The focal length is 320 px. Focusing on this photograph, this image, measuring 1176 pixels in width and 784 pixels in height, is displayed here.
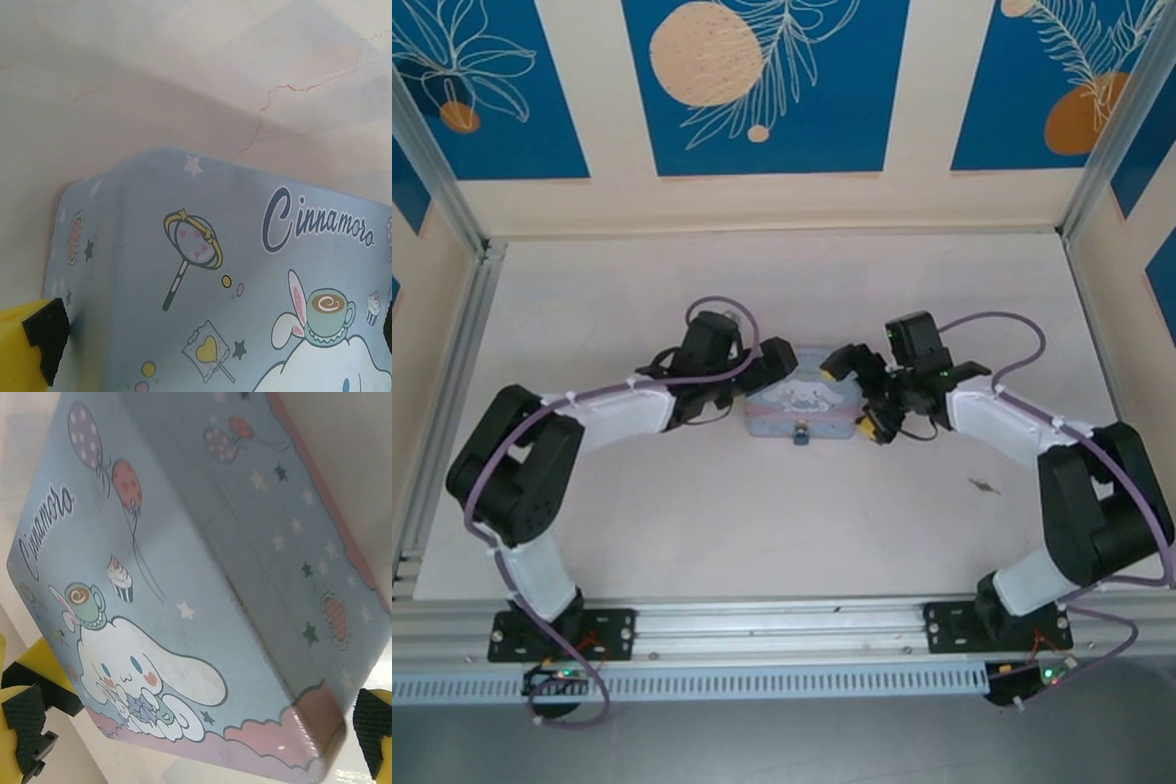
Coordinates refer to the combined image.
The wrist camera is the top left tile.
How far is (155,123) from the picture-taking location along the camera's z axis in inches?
6.72

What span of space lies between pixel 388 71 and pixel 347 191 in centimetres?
18.6

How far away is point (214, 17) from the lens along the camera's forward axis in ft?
0.658

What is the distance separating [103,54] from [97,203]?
9.4cm

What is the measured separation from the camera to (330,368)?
125 millimetres

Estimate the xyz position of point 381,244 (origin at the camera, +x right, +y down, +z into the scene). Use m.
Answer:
(0.095, 0.025, 0.158)

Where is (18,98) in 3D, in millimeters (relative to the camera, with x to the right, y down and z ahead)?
(-71, -40, 134)

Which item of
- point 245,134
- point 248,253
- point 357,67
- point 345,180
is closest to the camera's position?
point 248,253

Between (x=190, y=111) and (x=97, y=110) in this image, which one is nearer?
(x=97, y=110)

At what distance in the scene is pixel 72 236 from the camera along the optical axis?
11.4 centimetres

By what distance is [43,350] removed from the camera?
87 millimetres

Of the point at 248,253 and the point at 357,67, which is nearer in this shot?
the point at 248,253

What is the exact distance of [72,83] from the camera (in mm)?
147

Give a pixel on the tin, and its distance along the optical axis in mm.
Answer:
[226, 278], 95 mm

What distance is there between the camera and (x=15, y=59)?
13.4cm

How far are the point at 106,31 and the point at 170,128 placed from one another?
0.055 m

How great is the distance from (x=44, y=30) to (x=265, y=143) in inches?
5.66

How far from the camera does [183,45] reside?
7.26 inches
